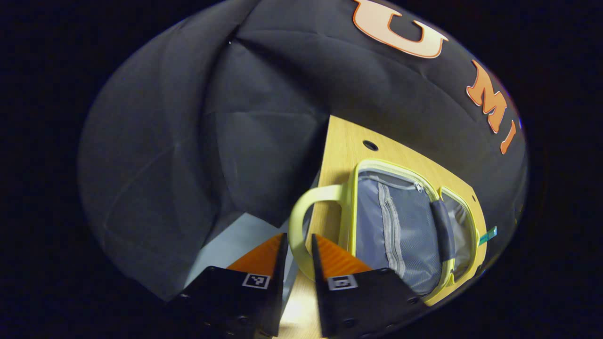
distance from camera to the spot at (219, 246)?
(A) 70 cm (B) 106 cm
A

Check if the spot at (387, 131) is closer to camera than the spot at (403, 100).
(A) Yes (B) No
B

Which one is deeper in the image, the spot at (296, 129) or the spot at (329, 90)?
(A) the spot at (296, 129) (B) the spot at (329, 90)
A

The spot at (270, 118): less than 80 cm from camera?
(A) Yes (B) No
A

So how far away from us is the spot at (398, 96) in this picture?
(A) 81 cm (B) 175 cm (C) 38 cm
C

